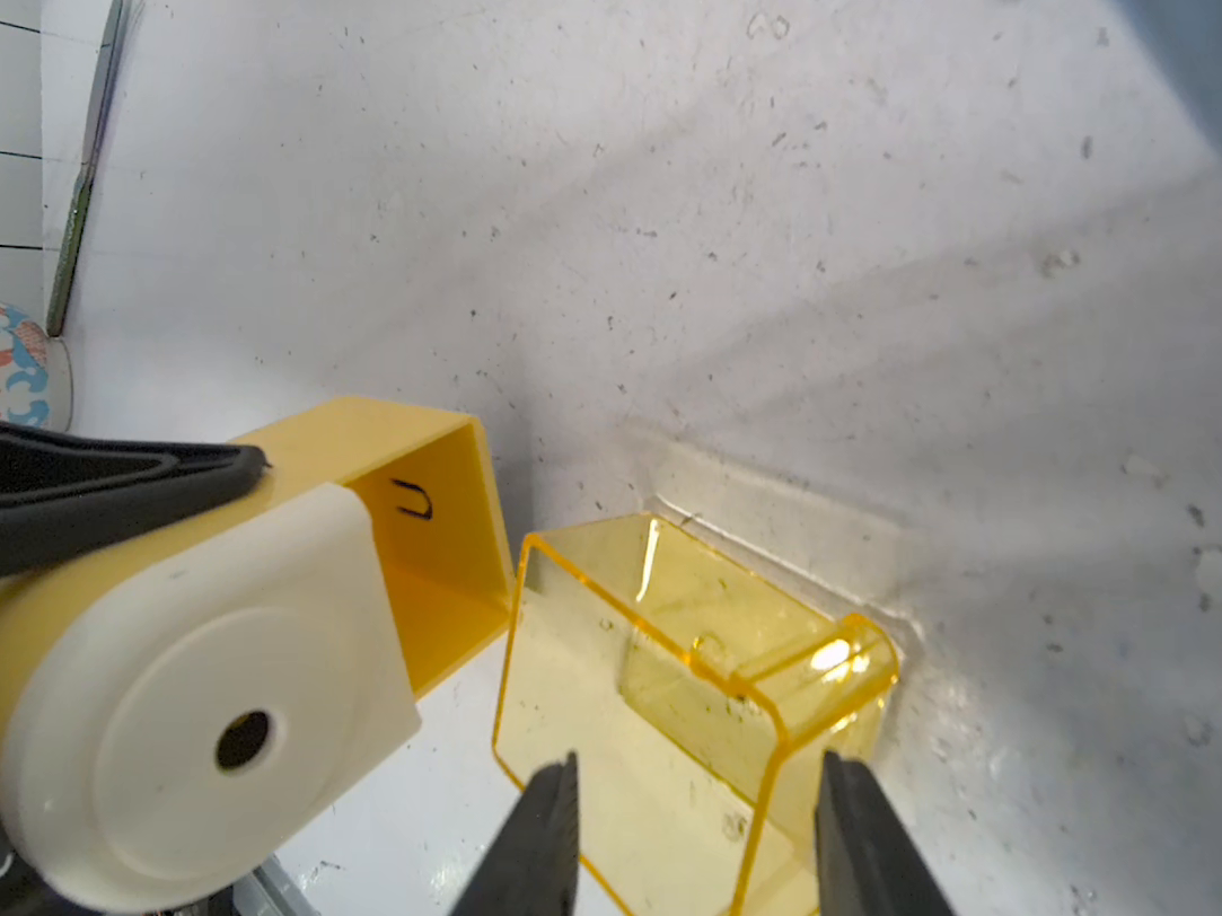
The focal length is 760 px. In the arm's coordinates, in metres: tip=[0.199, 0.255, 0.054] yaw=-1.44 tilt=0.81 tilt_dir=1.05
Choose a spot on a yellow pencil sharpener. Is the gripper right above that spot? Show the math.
Yellow pencil sharpener: at (689, 748)
Where the gripper would land: (750, 771)
Error right in the picture ≈ -0.037 m
Error up in the picture ≈ -0.019 m (measured in the arm's xy plane; from this camera angle, the point appears above the landing spot)
Picture right, in the arm's axes = (cos(yaw), sin(yaw)) = (cos(-1.44), sin(-1.44)) = (0.130, -0.991)
Picture up, in the arm's axes = (-sin(yaw), cos(yaw)) = (0.991, 0.130)
Move = error right * picture right + error up * picture up = -0.037 * (0.130, -0.991) + (-0.019) * (0.991, 0.130) = (-0.024, 0.034) m
New position = tip + move = (0.199, 0.255) + (-0.024, 0.034) = (0.175, 0.289) m
Distance to move = sqrt((-0.024)^2 + 0.034^2) = 0.042 m
Lined up (within 0.02 m)? 0.042 >= 0.02, so no
